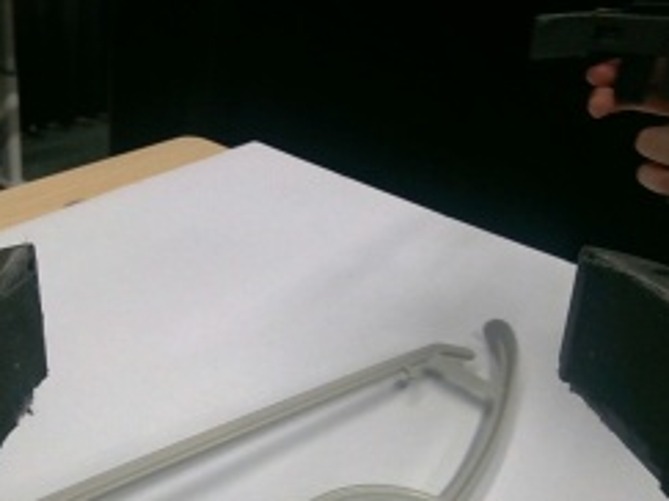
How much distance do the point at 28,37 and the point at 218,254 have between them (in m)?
2.096

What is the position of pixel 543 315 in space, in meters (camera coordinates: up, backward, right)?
(-0.054, -0.528, 0.171)

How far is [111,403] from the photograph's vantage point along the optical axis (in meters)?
0.342

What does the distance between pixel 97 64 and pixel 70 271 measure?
2290mm

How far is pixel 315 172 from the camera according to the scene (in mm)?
703

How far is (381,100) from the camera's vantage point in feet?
3.716

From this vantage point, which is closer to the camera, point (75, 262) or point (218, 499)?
point (218, 499)

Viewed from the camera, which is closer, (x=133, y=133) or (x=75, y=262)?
(x=75, y=262)

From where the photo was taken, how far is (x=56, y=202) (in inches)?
22.16

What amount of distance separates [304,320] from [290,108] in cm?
87.8

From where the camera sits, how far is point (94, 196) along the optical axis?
59.1 cm

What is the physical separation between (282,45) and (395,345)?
0.926 m

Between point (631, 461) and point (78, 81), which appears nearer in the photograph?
point (631, 461)

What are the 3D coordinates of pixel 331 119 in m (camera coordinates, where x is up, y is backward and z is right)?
(0.263, -1.205, -0.009)

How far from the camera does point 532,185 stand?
40.63 inches

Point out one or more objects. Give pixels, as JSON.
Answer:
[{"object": "hanger", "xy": [257, 419]}]

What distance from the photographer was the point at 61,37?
2232 mm

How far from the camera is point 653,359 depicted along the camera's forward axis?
8.4cm
